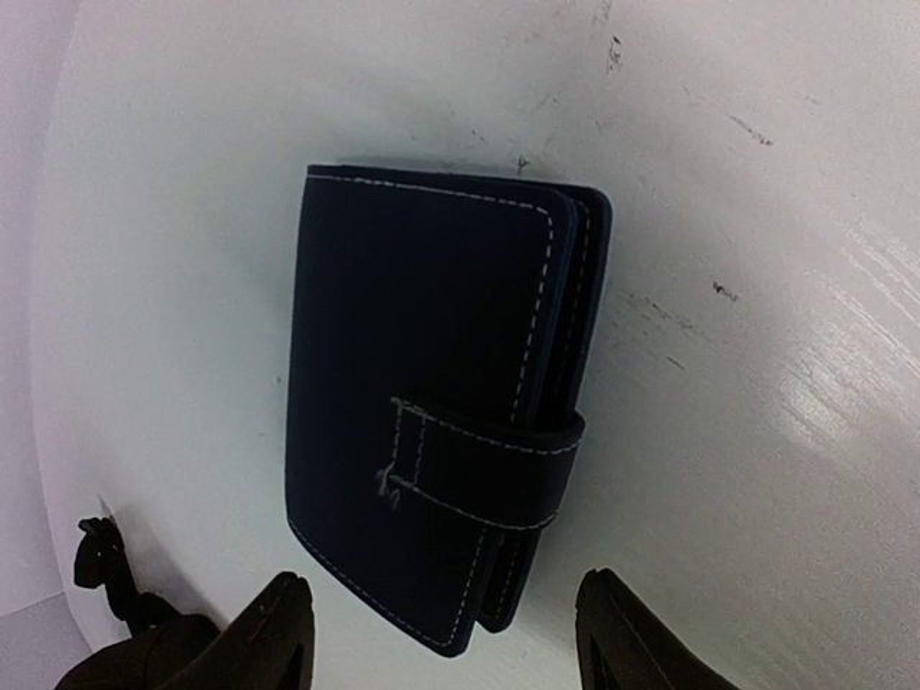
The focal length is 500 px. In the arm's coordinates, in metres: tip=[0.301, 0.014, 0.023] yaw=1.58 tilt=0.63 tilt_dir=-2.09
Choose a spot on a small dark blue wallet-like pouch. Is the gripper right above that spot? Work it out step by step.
Small dark blue wallet-like pouch: pixel (431, 417)
Going straight down, the gripper lands at: (470, 583)
Offset right in the image ~ -0.008 m
Offset up in the image ~ 0.037 m
Image right, in the arm's axes = (cos(yaw), sin(yaw)) = (cos(1.58), sin(1.58)) = (-0.009, 1.000)
Image up, in the arm's axes = (-sin(yaw), cos(yaw)) = (-1.000, -0.009)
Move = offset right * image right + offset up * image up = -0.008 * (-0.009, 1.000) + 0.037 * (-1.000, -0.009) = (-0.037, -0.008) m
New position = tip + move = (0.301, 0.014) + (-0.037, -0.008) = (0.264, 0.006) m
Length of the move = sqrt((-0.037)**2 + (-0.008)**2) = 0.038 m
Lined up (within 0.02 m)? 0.038 >= 0.02, so no
